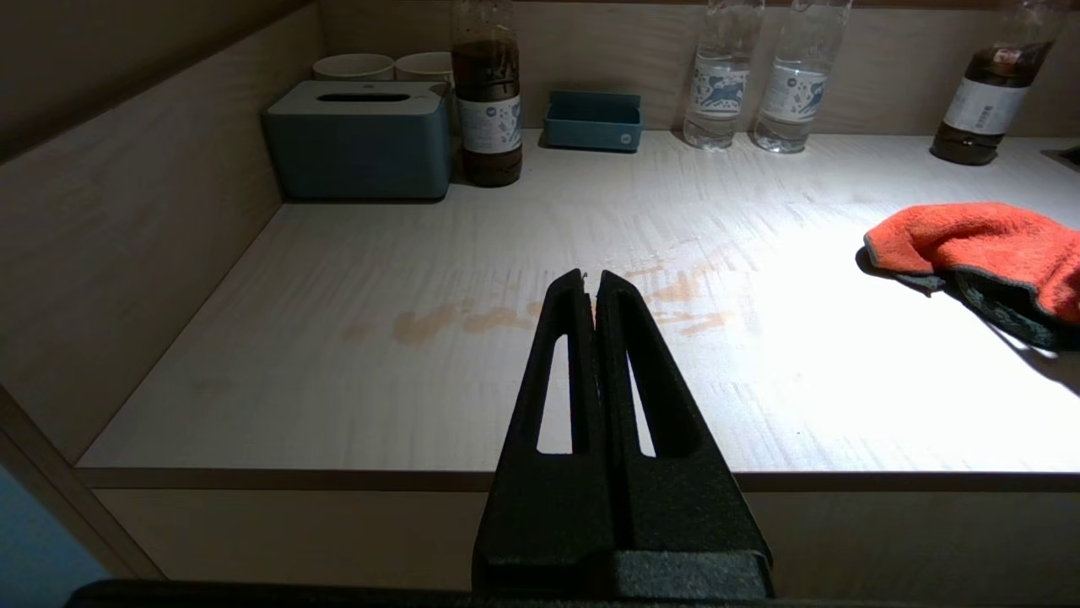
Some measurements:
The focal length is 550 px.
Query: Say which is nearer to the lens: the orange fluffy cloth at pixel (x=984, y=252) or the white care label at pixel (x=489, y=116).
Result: The orange fluffy cloth.
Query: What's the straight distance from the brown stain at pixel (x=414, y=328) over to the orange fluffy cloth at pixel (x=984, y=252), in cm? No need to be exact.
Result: 44 cm.
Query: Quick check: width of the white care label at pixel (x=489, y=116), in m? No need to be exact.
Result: 0.06 m.
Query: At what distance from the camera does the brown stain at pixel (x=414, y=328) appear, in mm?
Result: 405 mm.
